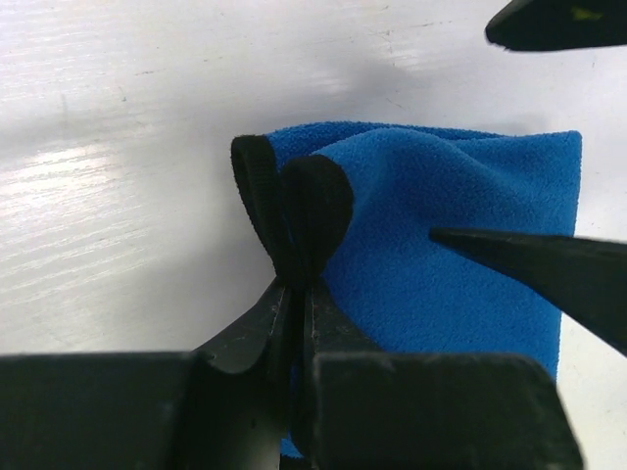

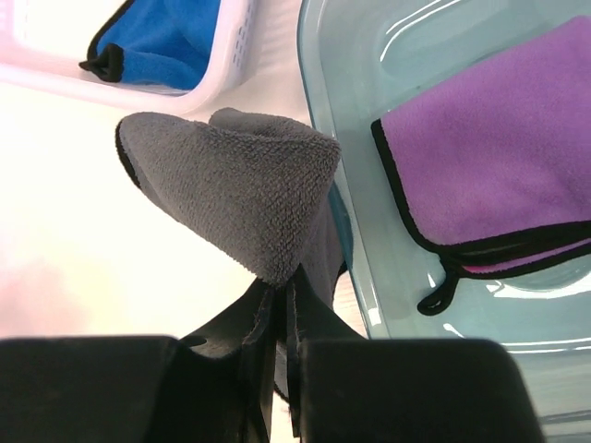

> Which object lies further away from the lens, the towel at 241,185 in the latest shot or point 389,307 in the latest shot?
point 389,307 in the latest shot
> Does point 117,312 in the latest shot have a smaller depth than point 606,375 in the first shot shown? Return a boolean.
false
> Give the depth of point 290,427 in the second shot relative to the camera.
approximately 7.0 centimetres
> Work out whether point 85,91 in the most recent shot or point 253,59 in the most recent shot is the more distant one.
point 253,59 in the most recent shot
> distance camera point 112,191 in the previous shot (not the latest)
approximately 12.4 centimetres
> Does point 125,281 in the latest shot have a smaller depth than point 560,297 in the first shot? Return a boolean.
false
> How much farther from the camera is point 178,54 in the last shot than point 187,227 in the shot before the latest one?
17.2 centimetres
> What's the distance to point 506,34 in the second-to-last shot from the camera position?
approximately 12.2 centimetres
